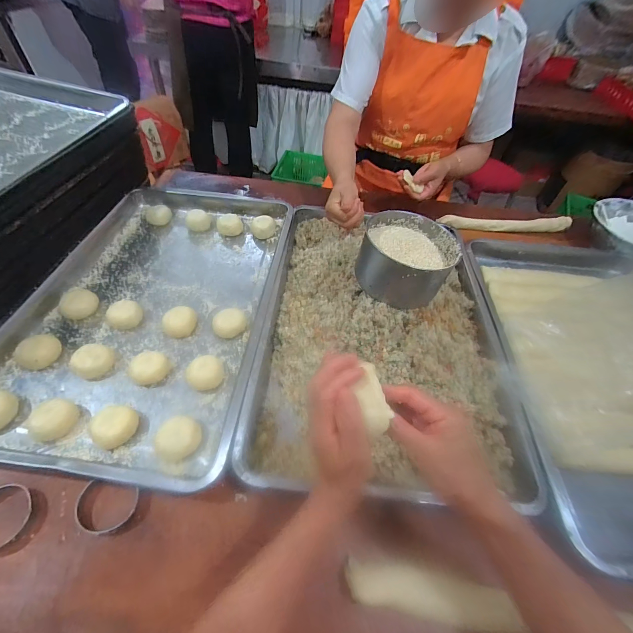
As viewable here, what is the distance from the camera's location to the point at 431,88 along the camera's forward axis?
738 mm

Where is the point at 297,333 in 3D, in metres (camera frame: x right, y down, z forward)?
(-0.030, 0.027, 0.500)

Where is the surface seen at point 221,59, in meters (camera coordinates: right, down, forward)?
(-0.453, -1.221, 1.479)

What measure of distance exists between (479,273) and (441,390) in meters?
0.335

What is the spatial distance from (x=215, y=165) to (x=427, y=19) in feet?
4.784

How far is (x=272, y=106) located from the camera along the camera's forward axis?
6.007 feet

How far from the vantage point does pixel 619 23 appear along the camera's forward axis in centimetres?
172.9

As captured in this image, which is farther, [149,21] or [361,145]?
[149,21]

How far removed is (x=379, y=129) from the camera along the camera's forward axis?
833 millimetres

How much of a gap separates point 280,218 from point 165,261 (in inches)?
10.59

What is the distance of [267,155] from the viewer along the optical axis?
2030 millimetres

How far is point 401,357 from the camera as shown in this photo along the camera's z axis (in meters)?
0.425

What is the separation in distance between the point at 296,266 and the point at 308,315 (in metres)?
0.154

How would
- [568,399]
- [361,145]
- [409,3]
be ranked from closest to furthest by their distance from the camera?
[568,399], [409,3], [361,145]

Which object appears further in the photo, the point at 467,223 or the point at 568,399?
the point at 467,223

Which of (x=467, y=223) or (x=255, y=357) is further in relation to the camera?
(x=467, y=223)

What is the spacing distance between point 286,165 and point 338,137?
1.371 m

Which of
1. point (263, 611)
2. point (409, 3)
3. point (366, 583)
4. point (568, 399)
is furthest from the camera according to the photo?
point (409, 3)

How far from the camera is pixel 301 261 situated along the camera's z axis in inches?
24.96

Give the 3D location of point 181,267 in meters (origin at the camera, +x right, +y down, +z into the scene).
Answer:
(-0.278, -0.100, 0.641)

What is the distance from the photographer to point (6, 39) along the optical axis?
179.8 cm

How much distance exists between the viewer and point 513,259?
76.2 centimetres

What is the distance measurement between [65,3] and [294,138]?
1.320 m
